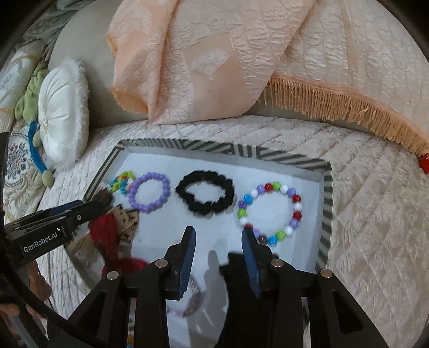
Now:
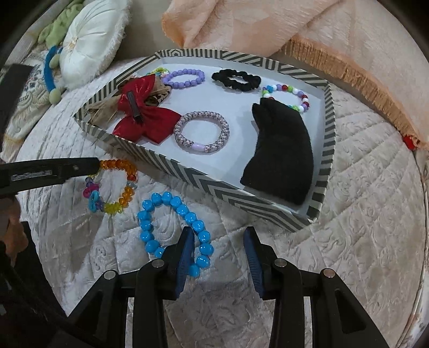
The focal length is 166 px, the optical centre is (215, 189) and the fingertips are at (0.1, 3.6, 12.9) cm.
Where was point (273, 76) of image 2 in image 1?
[253, 164]
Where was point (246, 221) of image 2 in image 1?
out of view
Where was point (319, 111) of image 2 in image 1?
[317, 207]
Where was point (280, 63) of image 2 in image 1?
[258, 148]
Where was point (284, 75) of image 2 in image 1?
[266, 162]
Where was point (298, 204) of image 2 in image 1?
out of view
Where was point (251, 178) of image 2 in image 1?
out of view
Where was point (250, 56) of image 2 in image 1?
[217, 143]
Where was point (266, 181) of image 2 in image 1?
out of view
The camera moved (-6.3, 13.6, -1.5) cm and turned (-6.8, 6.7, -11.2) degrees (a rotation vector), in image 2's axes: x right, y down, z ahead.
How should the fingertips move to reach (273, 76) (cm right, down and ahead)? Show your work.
In image 1: (253, 164)
Lens distortion: too large to triangulate
Estimated depth ≈ 20.6 cm
Right of the camera ≈ 9.2 cm
Down from the camera ≈ -18.1 cm
From the fingertips = (right, down, depth) - fingertips = (9.2, -18.1, 20.6) - (0.1, 3.6, 12.9) = (9.1, -21.7, 7.7) cm
Would closing now pinch that exact spot? no
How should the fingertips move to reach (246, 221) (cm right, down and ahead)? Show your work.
In image 1: out of view, so can't triangulate
Estimated depth ≈ 12.6 cm
Right of the camera = (x - centre x) × depth / focal length = (246 - 215) × 12.6 / 166 = 2.4 cm
Down from the camera = (y - centre y) × depth / focal length = (221 - 189) × 12.6 / 166 = 2.4 cm
From the fingertips = (right, down, depth) - fingertips = (2.4, 2.4, 12.6) - (0.1, 3.6, 12.9) = (2.3, -1.2, -0.3) cm
Would closing now pinch that exact spot? maybe
